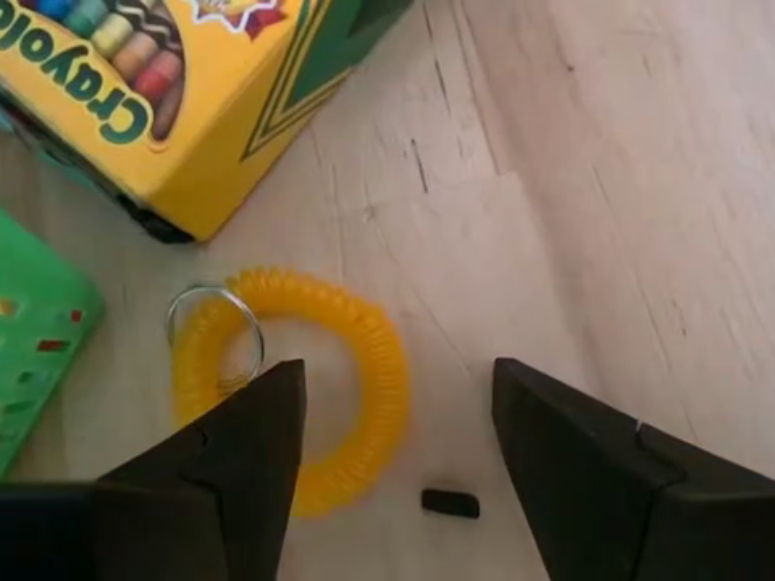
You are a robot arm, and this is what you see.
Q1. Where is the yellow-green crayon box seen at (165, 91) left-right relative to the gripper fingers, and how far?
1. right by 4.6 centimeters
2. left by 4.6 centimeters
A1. 2. left by 4.6 centimeters

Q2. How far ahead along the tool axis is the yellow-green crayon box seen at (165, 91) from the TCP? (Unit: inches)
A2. 0.3 inches.

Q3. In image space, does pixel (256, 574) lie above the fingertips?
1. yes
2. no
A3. 2. no

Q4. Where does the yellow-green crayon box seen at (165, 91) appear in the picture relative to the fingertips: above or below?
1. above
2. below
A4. 1. above

